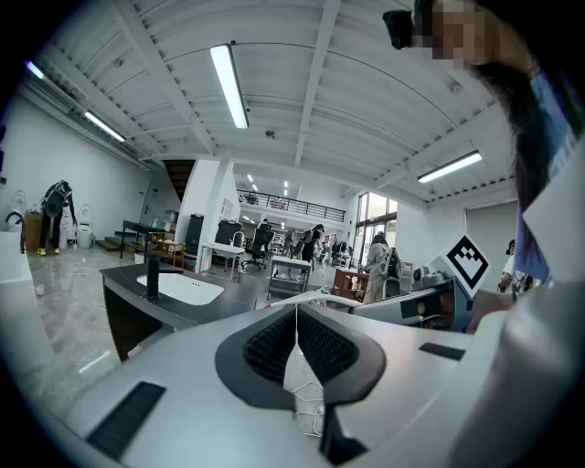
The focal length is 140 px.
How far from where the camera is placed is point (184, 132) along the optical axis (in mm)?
2025

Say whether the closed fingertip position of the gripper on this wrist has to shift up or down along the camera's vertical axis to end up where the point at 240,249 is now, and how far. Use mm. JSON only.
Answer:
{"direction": "down", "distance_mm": 228}

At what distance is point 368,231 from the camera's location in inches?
205.91

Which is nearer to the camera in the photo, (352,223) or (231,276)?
(231,276)

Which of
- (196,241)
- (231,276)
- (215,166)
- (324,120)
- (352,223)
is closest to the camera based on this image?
(324,120)

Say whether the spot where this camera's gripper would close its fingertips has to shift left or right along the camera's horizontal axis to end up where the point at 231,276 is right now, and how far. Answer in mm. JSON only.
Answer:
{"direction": "left", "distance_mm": 1123}

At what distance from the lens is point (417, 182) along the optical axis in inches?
94.00

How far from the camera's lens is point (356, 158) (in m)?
2.33

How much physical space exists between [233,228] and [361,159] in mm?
3028

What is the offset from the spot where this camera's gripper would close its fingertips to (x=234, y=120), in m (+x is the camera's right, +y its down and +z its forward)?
(-0.833, -1.644, 1.375)

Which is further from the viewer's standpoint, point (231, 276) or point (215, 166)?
point (215, 166)

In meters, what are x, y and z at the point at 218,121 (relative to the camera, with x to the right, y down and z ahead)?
(-1.319, -2.004, 1.823)

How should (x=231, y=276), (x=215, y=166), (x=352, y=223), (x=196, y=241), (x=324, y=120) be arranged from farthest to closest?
(x=352, y=223) → (x=215, y=166) → (x=196, y=241) → (x=231, y=276) → (x=324, y=120)

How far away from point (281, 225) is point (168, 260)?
11.508 feet

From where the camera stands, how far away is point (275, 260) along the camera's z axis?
242.5 centimetres

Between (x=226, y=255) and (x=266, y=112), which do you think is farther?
(x=226, y=255)

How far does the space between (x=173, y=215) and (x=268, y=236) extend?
312.6 cm

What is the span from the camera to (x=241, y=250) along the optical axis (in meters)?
2.57

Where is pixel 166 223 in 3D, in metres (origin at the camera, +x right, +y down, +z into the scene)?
(-3.525, -0.336, 3.013)

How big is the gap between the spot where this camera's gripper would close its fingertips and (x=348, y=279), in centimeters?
251.5

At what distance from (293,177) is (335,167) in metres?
1.75

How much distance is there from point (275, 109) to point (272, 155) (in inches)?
44.27

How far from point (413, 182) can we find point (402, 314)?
145.85 inches

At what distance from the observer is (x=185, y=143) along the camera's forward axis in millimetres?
2408

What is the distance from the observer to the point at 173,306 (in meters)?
0.38

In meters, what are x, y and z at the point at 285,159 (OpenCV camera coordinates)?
(-0.186, -1.606, 2.691)

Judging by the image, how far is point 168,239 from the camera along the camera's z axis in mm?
2511
